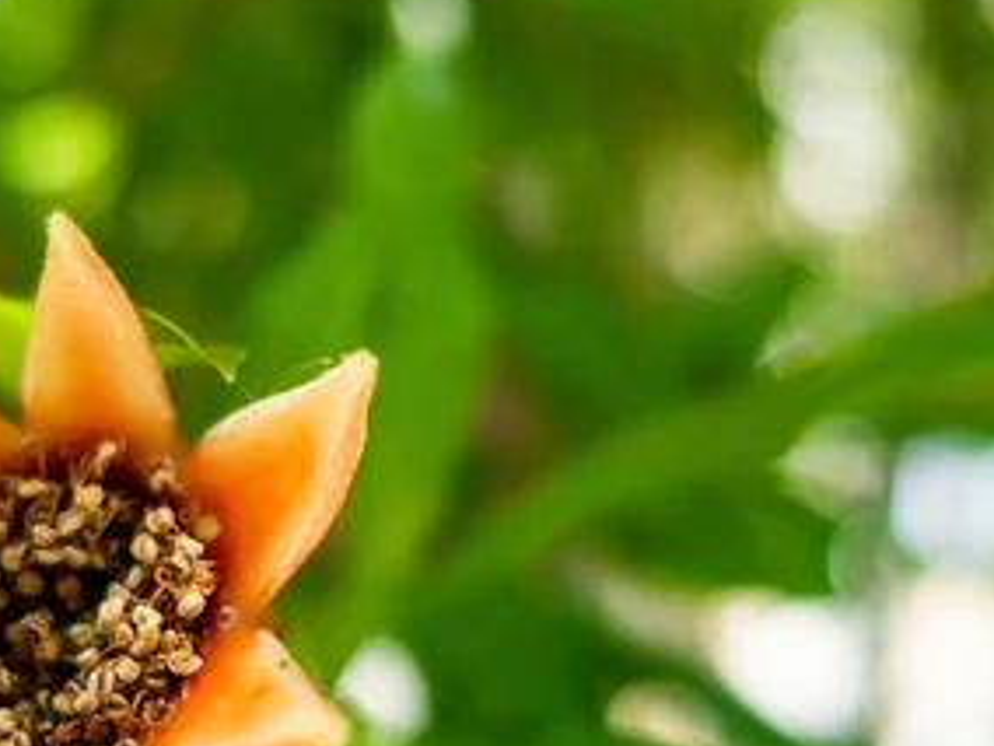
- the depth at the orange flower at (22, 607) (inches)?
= 7.1
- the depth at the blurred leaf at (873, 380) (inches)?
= 7.4
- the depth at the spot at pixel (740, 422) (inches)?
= 7.5
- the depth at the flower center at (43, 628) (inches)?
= 7.1
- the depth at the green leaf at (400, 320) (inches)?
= 8.0
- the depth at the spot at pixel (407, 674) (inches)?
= 9.0
